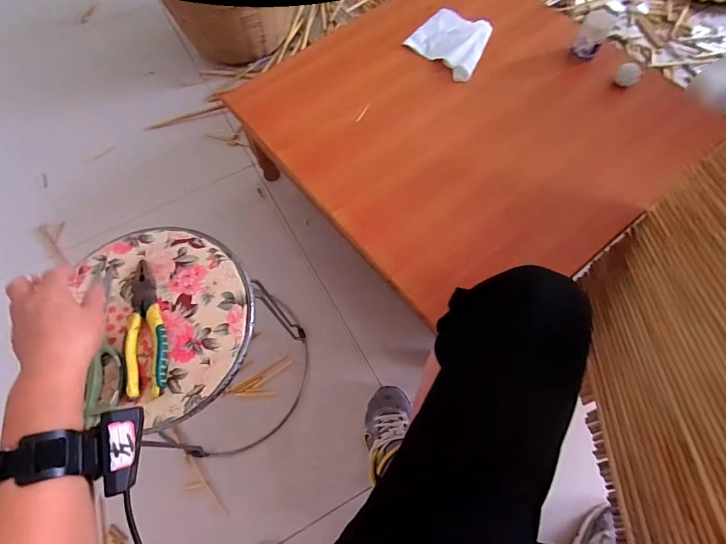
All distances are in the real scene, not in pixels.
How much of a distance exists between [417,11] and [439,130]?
1.298 feet

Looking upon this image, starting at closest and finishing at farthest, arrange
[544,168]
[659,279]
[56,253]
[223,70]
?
[659,279], [544,168], [56,253], [223,70]

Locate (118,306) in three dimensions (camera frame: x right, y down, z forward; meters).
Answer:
(-0.339, 0.048, 0.501)

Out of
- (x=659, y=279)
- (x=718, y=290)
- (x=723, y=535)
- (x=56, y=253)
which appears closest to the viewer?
(x=723, y=535)

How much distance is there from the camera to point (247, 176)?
97.3cm

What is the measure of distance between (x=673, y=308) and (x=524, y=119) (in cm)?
40.5

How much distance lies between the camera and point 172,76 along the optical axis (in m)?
1.124

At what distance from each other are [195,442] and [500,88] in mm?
924

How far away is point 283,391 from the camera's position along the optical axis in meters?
0.760

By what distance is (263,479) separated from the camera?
0.712 m

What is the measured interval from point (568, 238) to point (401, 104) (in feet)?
1.272

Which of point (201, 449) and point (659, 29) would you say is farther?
point (659, 29)

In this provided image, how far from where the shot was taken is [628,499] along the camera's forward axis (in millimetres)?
484

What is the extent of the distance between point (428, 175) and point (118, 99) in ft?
3.206

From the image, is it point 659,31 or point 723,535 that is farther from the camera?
point 659,31

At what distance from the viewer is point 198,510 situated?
2.182 feet

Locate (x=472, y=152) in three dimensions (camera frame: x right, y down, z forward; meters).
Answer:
(0.194, -0.212, 0.691)

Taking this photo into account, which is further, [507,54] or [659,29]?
[659,29]

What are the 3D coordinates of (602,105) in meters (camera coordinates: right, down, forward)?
(0.455, -0.316, 0.753)

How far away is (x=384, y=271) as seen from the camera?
60.2 centimetres

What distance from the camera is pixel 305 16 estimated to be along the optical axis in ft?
3.800

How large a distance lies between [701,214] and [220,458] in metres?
0.901

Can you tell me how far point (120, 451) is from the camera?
12.10 inches
